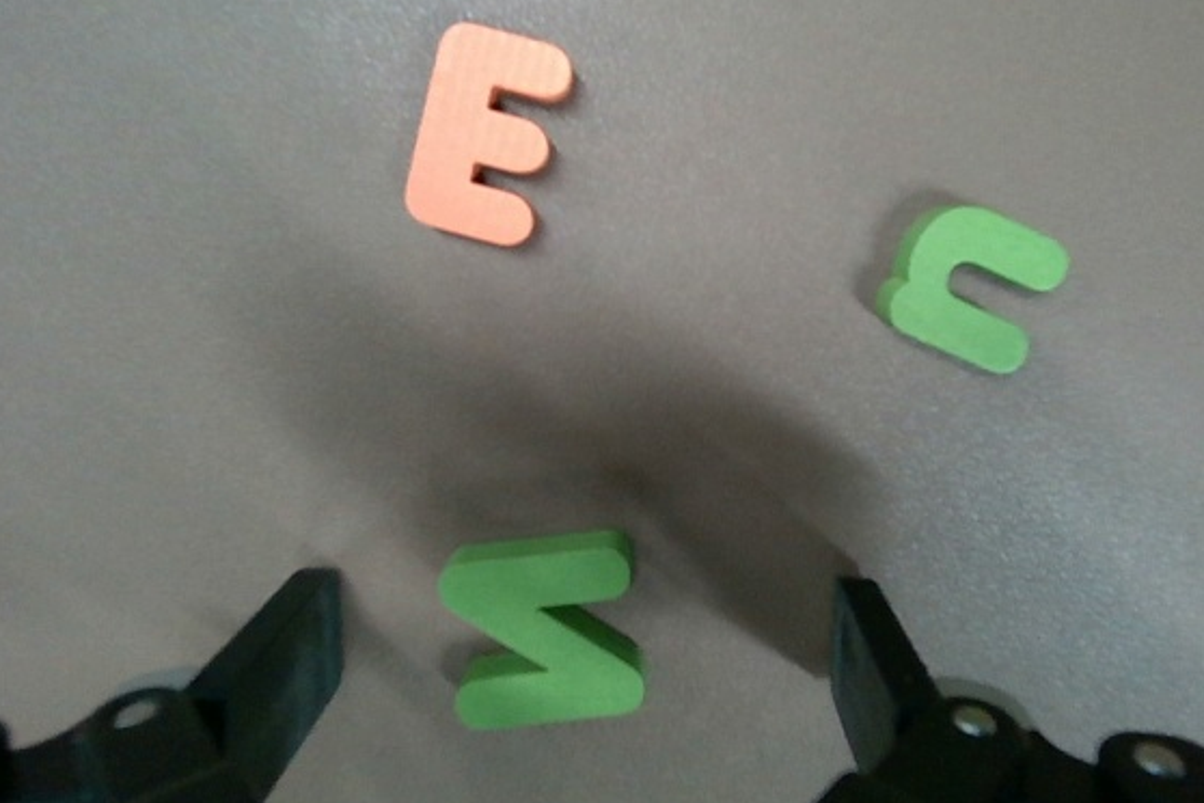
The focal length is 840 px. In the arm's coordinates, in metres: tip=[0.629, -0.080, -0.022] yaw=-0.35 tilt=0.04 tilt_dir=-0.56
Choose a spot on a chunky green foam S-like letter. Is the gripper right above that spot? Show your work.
Chunky green foam S-like letter: pixel (575, 668)
Spot straight below the gripper: (588, 617)
Offset right in the picture ≈ -0.002 m
Offset up in the picture ≈ 0.002 m
Picture right, in the arm's axes = (cos(yaw), sin(yaw)) = (cos(-0.35), sin(-0.35)) = (0.939, -0.343)
Picture up, in the arm's axes = (-sin(yaw), cos(yaw)) = (0.343, 0.939)
Move = offset right * picture right + offset up * picture up = -0.002 * (0.939, -0.343) + 0.002 * (0.343, 0.939) = (-0.001, 0.003) m
Goal = tip + move = (0.629, -0.080) + (-0.001, 0.003) = (0.628, -0.077) m
Length of the move = sqrt((-0.001)^2 + 0.003^2) = 0.003 m
Lined up (within 0.02 m)? 0.003 < 0.02, so yes
